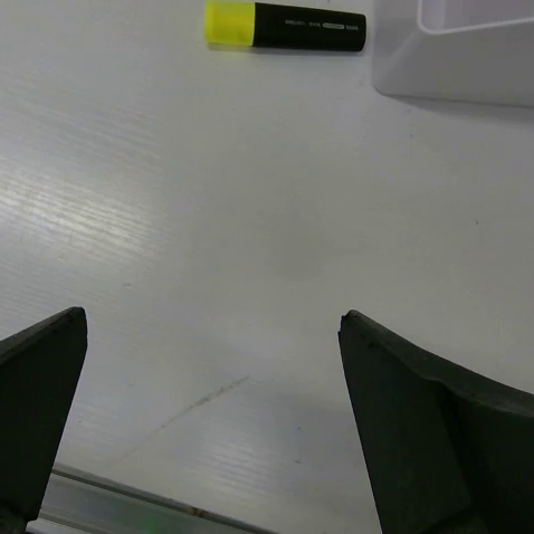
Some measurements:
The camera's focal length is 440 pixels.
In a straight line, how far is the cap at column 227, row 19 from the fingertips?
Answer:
~21 centimetres
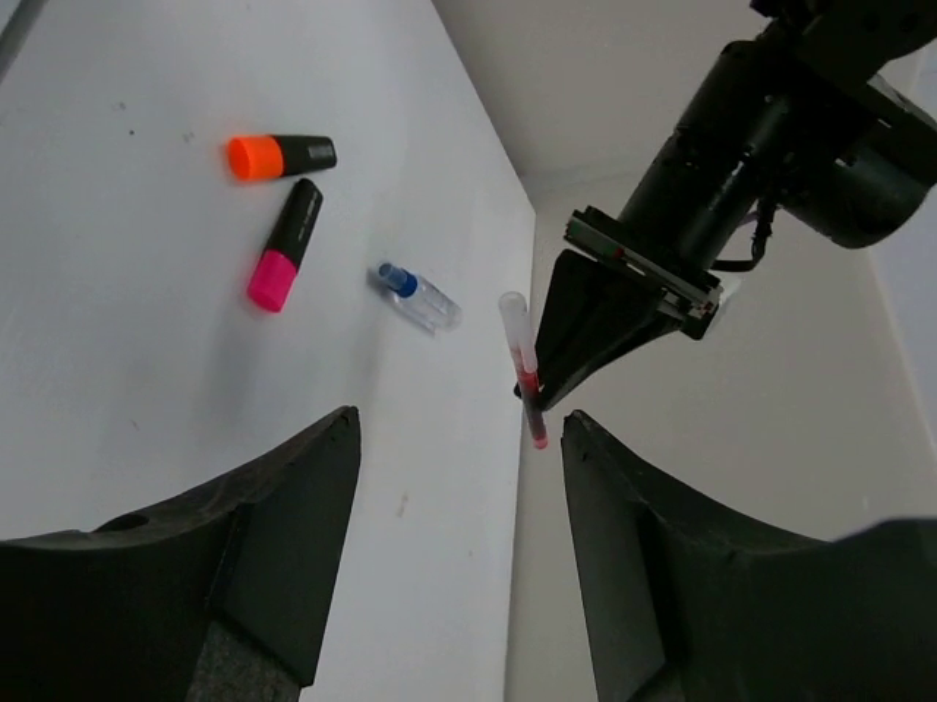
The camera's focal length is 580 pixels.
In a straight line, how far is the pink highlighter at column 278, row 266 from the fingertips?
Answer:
~26 centimetres
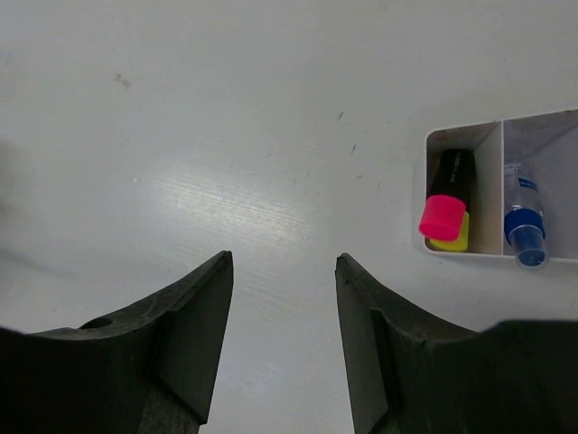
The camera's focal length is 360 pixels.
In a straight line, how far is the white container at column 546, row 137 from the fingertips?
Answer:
~23 centimetres
